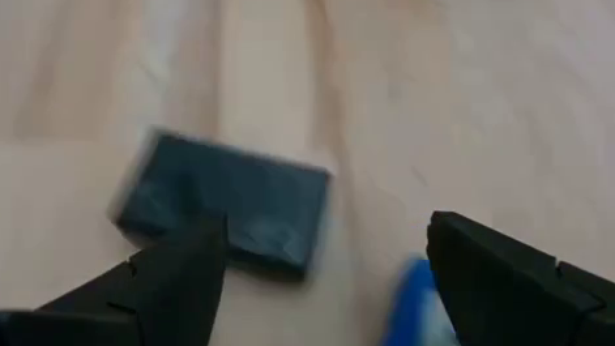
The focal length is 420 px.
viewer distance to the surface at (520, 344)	73 millimetres.
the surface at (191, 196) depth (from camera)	125 millimetres.
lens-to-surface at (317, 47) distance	184 millimetres.
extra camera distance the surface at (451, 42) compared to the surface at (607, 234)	42 millimetres.
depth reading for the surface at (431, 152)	161 millimetres.
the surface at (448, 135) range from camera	166 millimetres.
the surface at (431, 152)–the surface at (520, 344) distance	96 millimetres.
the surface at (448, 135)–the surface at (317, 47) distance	67 millimetres.
